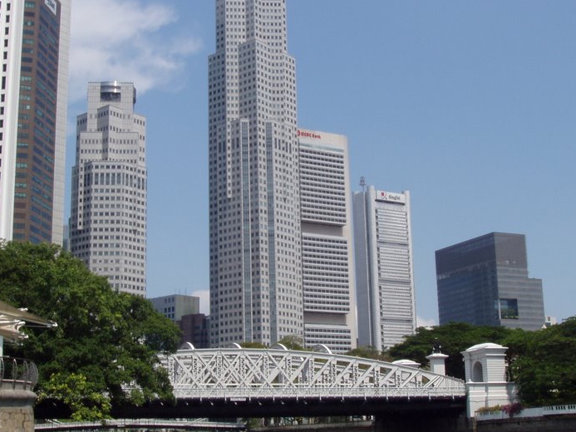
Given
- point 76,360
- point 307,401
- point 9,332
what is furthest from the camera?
point 307,401

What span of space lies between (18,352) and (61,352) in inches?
110

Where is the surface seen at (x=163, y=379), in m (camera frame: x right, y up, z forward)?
(-7.71, -10.10, 50.12)

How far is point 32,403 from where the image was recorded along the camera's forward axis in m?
33.4

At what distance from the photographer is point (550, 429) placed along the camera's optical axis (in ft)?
201

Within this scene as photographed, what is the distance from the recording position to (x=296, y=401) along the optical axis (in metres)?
65.7

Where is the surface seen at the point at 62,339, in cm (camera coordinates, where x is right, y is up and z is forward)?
(-1196, -655, 4294)

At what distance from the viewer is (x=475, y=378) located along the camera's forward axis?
74.0 meters

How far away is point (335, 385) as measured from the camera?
2701 inches

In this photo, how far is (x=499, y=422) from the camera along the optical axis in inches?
2596

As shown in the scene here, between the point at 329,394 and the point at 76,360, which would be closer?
the point at 76,360

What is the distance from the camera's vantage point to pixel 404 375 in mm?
78325

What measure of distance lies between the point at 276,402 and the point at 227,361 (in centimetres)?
726

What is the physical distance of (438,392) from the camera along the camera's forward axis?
7087 cm

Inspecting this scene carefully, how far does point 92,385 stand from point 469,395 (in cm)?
3944

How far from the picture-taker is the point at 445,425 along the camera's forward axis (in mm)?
74685

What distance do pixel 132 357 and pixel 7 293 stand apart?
7821mm

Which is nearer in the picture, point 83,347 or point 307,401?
point 83,347

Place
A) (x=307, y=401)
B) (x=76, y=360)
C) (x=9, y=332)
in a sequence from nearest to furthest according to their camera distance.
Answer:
1. (x=9, y=332)
2. (x=76, y=360)
3. (x=307, y=401)

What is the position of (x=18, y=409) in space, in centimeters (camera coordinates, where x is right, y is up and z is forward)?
(-1074, -771, 3216)

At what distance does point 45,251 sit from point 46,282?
4363mm

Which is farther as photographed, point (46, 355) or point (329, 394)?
point (329, 394)

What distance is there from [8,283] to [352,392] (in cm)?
3233
